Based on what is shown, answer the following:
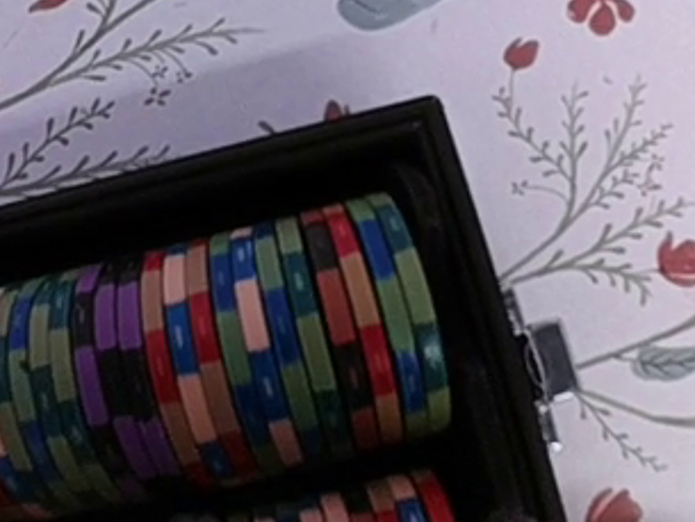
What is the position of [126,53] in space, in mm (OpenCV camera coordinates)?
(-49, -45, 161)

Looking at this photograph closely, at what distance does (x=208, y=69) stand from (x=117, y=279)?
65 mm

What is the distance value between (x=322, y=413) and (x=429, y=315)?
0.78 inches

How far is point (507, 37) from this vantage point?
15.9cm

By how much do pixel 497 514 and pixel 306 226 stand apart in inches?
1.91

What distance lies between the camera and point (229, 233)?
0.386 feet

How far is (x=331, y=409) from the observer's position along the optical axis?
10.5cm

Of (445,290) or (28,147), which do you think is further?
(28,147)

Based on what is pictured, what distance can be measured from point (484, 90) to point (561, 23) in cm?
2.4

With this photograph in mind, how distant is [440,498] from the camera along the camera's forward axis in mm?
108

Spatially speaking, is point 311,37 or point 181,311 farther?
point 311,37

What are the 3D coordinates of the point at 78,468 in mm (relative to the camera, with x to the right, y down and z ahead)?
(-38, 30, 105)

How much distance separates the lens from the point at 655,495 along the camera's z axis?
140mm

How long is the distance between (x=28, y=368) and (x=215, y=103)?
0.075m

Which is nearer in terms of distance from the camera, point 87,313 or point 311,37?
point 87,313

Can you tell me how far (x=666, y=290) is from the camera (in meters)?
0.148

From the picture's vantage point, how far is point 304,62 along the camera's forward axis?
0.159 meters

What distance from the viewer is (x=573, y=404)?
0.145 meters

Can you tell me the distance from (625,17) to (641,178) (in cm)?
3.8

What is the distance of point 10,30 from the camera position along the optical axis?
164 mm

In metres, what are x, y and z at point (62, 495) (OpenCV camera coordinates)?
(-0.042, 0.036, 0.108)
